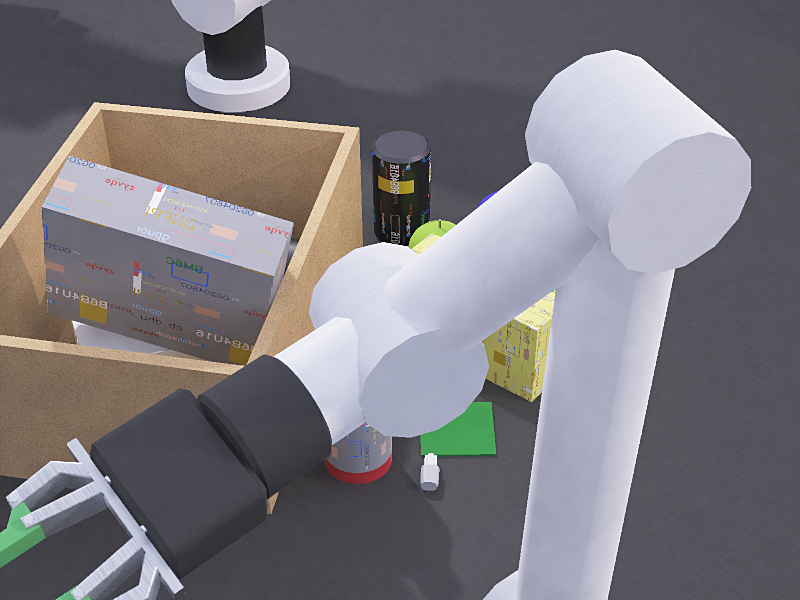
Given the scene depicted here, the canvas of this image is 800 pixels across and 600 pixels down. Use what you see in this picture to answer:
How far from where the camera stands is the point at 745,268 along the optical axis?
143.2cm

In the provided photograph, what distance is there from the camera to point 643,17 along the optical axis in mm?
1911

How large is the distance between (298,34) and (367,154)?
0.347m

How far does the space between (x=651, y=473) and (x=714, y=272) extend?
32.9 centimetres

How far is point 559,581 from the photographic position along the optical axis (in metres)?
0.776

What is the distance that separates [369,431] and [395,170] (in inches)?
14.43

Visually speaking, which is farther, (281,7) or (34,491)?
(281,7)

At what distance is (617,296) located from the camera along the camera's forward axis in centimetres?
63.6

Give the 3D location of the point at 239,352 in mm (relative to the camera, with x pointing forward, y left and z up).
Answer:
(1178, 150, -49)

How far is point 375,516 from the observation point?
115.1cm

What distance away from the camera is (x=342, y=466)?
3.843 feet

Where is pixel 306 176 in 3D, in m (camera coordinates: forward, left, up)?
(1.388, 0.103, 0.136)

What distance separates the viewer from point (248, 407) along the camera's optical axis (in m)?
0.662

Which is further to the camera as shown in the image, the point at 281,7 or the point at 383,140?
the point at 281,7

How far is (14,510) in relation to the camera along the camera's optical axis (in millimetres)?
650

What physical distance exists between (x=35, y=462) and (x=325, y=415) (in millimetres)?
584

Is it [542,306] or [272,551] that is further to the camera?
[542,306]

